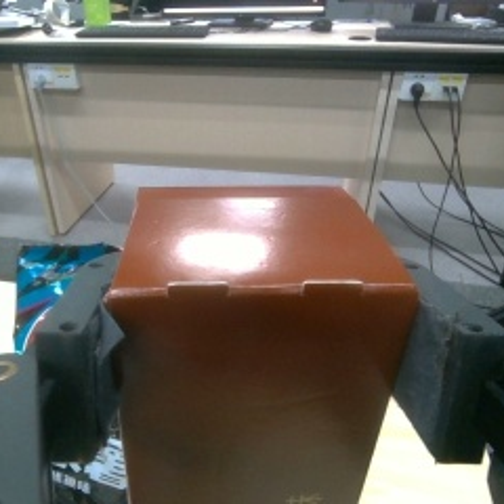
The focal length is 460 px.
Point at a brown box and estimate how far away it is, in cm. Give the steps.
Location: (263, 292)
Opposite edges: (124, 345), (404, 345)
Apparent span = 404 - 124 = 280 px
True span ~ 5.1 cm
Depth = focal length * true span / apparent span = 460 * 5.1 / 280 = 8.4 cm
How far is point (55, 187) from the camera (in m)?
1.71
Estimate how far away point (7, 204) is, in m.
2.06
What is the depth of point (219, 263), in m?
0.08
